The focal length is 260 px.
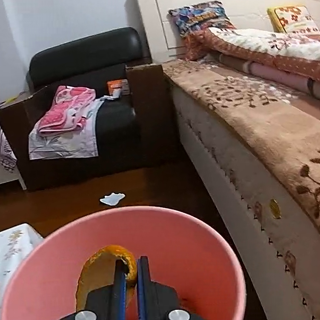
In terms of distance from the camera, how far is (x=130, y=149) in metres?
1.369

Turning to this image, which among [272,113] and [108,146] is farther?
[108,146]

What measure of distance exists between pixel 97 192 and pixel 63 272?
1.069 metres

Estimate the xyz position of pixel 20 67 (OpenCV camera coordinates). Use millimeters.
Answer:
(-1000, -724, 1674)

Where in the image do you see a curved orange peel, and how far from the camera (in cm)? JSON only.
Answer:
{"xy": [95, 272], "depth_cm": 11.5}

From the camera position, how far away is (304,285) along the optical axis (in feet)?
1.155

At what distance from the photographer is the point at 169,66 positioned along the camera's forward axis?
4.975 ft

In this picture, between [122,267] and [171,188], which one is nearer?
[122,267]

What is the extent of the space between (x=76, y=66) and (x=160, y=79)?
2.307 feet

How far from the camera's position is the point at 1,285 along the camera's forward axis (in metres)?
0.248

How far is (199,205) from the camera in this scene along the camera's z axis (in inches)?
43.29

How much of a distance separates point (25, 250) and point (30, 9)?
77.17 inches

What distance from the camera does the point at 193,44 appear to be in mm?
1483

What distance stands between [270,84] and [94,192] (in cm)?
97.4

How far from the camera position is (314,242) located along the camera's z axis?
32.1cm

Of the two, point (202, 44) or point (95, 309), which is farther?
point (202, 44)

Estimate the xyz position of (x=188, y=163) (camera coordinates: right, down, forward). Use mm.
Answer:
(152, 18, 1415)

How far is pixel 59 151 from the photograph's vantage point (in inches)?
49.99
